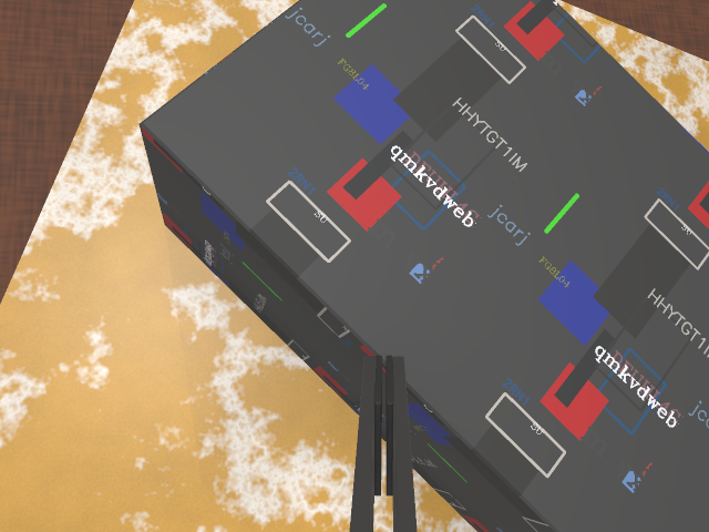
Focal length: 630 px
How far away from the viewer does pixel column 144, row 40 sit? about 11.0 inches
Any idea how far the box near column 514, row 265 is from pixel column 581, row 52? about 3.2 inches
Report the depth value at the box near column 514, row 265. about 7.3 inches
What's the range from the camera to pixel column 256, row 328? about 10.3 inches
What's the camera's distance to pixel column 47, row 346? about 9.5 inches
